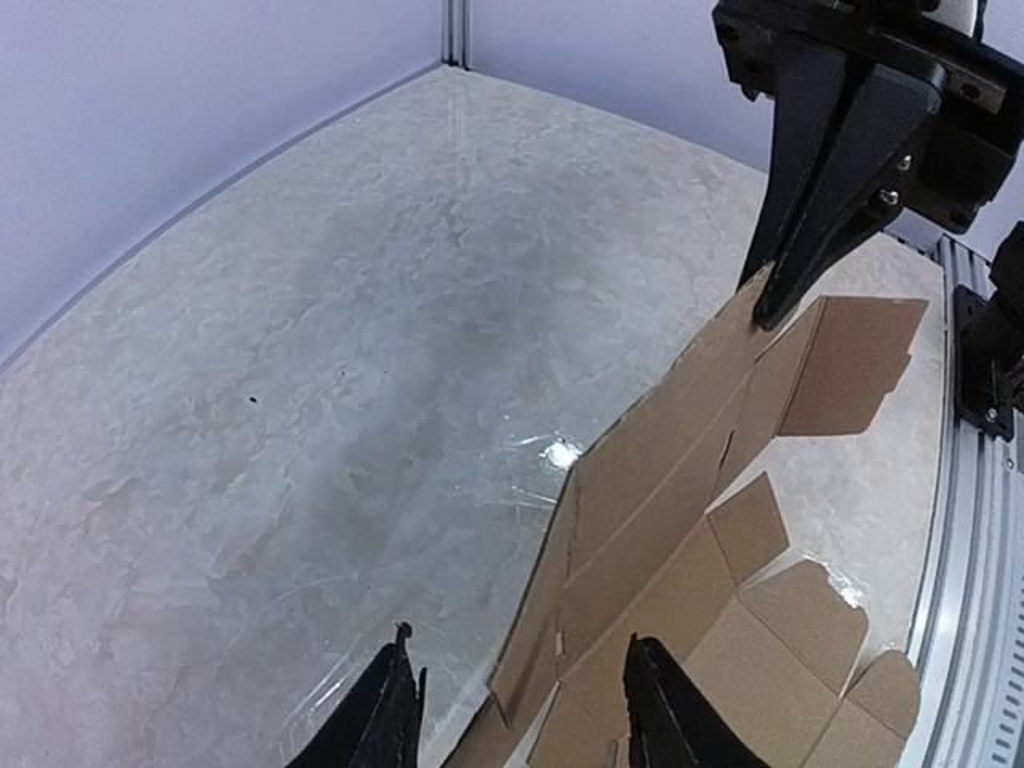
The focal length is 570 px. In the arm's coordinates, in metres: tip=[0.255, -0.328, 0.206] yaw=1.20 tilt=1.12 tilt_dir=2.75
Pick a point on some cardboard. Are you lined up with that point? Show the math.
Cardboard: pixel (738, 640)
Going straight down, the gripper lands at: (501, 727)
Gap right in the picture ≈ 0.126 m
Gap up in the picture ≈ 0.037 m
Picture right, in the arm's axes = (cos(yaw), sin(yaw)) = (cos(1.20), sin(1.20)) = (0.362, 0.932)
Picture up, in the arm's axes = (-sin(yaw), cos(yaw)) = (-0.932, 0.362)
Move = gap right × picture right + gap up × picture up = 0.126 × (0.362, 0.932) + 0.037 × (-0.932, 0.362) = (0.011, 0.131) m
New position = tip + move = (0.255, -0.328) + (0.011, 0.131) = (0.266, -0.197) m
Distance to move = √(0.011² + 0.131²) = 0.131 m
Lined up (within 0.02 m)? 0.131 ≥ 0.02, so no
